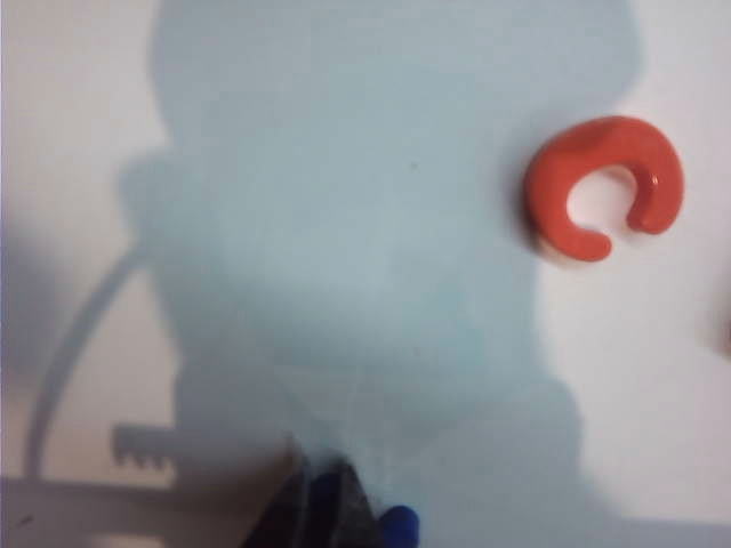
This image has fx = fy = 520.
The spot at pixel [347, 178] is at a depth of 8.9 centimeters.
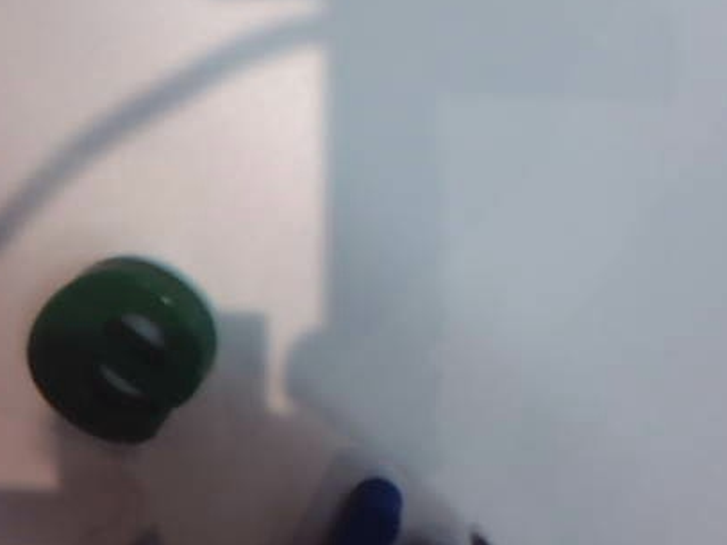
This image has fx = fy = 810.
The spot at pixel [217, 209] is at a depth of 10.5 centimeters.
